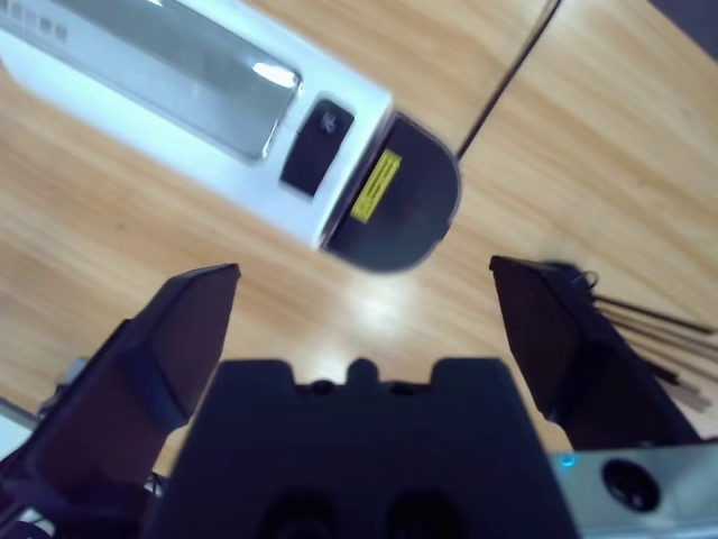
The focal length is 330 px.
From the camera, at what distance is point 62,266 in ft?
1.235

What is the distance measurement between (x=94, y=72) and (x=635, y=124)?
50.7cm

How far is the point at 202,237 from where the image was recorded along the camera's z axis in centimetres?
38.0

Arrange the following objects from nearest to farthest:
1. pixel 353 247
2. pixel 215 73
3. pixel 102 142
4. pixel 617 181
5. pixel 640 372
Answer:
1. pixel 640 372
2. pixel 215 73
3. pixel 353 247
4. pixel 102 142
5. pixel 617 181

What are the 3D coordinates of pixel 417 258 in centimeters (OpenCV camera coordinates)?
(3.5, -1.8, 23.0)

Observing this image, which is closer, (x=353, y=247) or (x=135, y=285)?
(x=353, y=247)

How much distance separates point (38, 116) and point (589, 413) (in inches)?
20.95

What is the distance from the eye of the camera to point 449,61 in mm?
360

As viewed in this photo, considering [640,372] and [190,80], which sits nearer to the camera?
[640,372]

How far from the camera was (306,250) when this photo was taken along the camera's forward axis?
0.390 m

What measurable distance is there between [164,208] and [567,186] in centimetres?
46.5

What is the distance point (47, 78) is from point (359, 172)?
17.0 cm

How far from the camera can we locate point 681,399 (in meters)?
0.457

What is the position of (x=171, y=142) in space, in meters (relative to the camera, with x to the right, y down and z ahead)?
(-0.100, -0.073, 0.169)

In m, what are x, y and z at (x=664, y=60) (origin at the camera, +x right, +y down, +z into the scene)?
(0.346, -0.261, 0.371)

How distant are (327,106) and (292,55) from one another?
0.030 meters

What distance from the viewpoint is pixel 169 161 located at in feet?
0.594

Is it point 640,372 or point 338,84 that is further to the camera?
point 338,84

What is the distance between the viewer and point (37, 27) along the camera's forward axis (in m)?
0.144

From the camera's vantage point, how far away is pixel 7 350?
390 mm

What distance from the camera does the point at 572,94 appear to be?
1.226 ft

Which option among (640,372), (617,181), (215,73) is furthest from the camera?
(617,181)

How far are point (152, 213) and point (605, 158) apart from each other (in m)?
0.527
